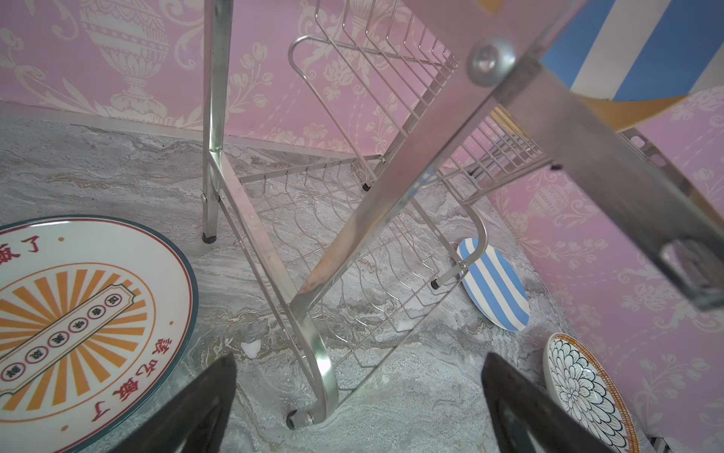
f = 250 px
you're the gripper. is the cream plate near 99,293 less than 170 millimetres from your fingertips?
No.

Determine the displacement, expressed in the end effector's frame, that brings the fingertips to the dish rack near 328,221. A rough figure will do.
The gripper should go 54 millimetres left, 111 millimetres down and 338 millimetres forward.

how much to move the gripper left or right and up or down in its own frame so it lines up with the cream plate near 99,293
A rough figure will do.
You'd move 256 millimetres left and 83 millimetres down.

